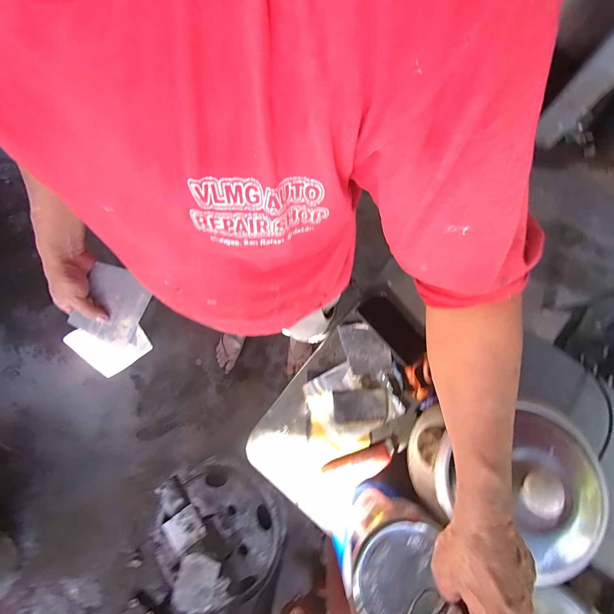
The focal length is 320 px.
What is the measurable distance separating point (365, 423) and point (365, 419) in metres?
0.010

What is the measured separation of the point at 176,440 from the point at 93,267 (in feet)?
3.615

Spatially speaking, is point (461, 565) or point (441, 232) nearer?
point (441, 232)

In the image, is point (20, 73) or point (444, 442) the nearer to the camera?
point (20, 73)

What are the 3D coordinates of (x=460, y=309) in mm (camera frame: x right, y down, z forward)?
(144, 2, 301)

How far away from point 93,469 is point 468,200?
5.683 ft

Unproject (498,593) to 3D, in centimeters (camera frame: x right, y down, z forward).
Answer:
(17.3, 25.8, 28.8)

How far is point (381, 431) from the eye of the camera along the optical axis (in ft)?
2.229

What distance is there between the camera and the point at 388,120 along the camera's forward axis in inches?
6.14

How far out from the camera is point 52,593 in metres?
1.397

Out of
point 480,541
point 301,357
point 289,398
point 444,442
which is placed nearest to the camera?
point 480,541

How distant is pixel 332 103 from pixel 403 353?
0.614m

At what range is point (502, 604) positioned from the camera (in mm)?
286

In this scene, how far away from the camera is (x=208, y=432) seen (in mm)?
1355

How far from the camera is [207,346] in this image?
1423 mm

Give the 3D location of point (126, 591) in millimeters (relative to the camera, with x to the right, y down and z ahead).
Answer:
(-741, 1168, 1316)

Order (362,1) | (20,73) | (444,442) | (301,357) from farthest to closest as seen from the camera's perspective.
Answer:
(301,357), (444,442), (20,73), (362,1)

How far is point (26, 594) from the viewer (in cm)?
140.4

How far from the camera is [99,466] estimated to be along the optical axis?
1386 millimetres

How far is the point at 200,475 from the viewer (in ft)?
3.966

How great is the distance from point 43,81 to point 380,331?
25.21 inches

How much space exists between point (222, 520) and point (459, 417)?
110.4 centimetres

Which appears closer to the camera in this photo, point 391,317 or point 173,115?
point 173,115
